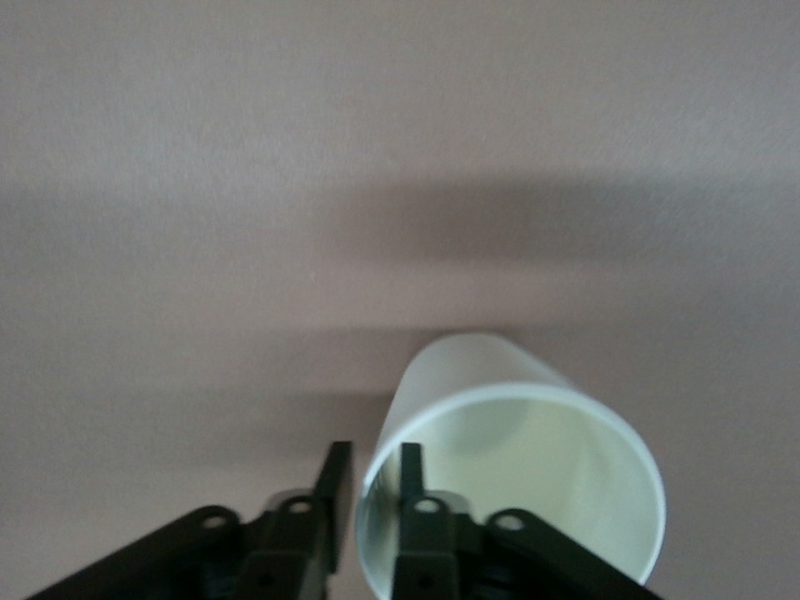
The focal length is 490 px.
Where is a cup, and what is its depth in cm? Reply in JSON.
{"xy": [513, 438], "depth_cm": 19.0}
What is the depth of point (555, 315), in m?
0.19
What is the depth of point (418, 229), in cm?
18.3
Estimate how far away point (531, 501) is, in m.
0.17
